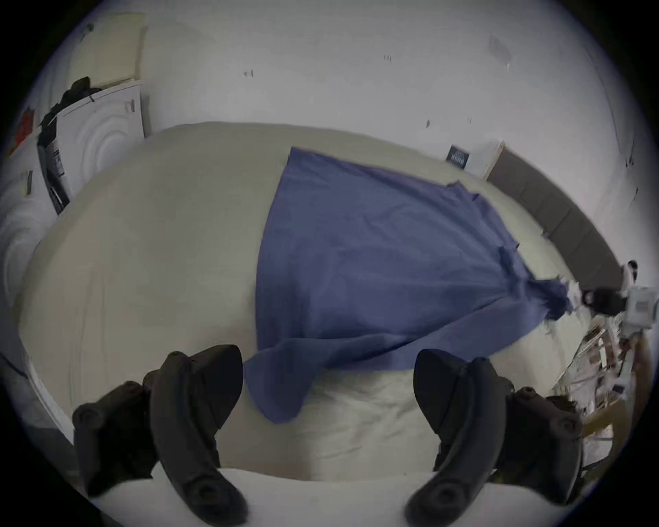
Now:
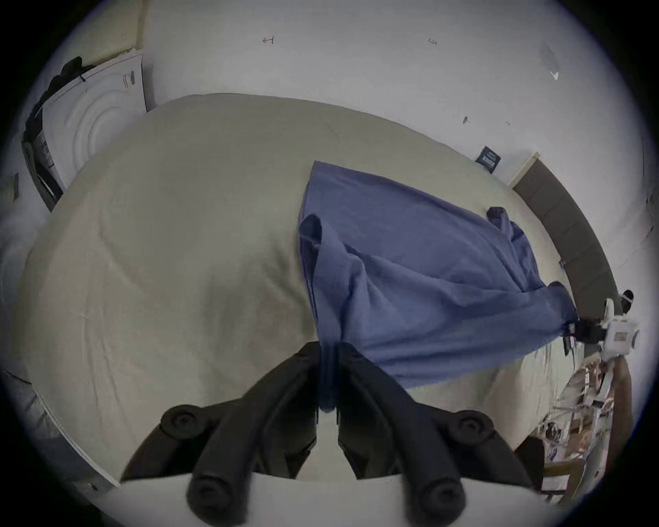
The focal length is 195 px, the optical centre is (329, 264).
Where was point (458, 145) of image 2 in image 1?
[426, 148]
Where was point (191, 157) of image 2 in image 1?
[189, 164]
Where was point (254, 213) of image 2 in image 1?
[243, 191]
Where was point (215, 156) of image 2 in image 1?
[209, 162]
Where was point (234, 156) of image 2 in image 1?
[225, 161]
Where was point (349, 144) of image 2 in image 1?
[321, 150]
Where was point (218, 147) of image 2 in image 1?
[211, 157]
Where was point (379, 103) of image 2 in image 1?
[348, 120]
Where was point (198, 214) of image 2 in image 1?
[196, 195]
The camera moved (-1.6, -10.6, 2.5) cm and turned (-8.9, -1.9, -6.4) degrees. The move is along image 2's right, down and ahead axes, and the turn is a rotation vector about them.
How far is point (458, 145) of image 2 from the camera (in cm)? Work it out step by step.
Same point in image 1: (426, 148)
Lens distortion: too large to triangulate
Estimated depth ≈ 78.0 cm
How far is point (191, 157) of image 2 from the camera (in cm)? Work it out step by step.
Same point in image 1: (189, 164)
Lens distortion: too large to triangulate
Estimated depth ≈ 27.4 cm
